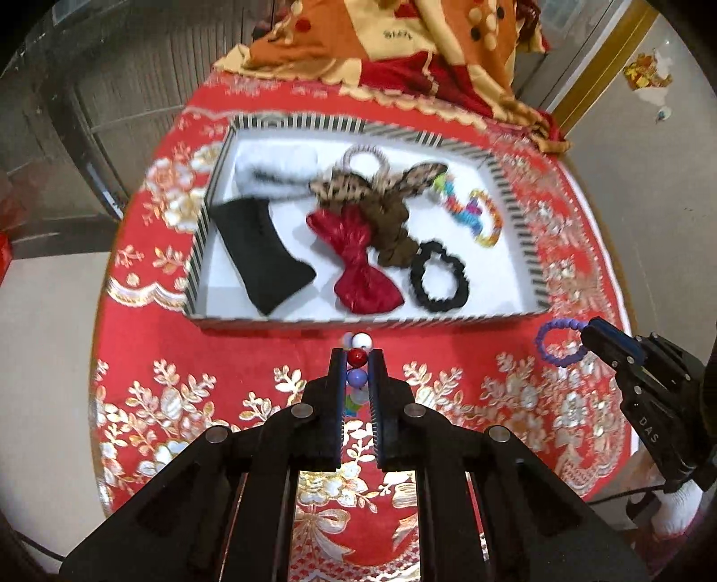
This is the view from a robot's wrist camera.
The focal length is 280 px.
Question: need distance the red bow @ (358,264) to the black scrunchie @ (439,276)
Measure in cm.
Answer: 8.7 cm

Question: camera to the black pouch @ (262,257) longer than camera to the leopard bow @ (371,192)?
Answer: no

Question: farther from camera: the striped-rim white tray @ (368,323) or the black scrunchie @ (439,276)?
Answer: the black scrunchie

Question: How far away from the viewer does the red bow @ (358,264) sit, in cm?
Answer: 21.8 cm

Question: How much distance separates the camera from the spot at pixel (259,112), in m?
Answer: 0.300 m

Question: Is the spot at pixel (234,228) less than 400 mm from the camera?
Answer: yes

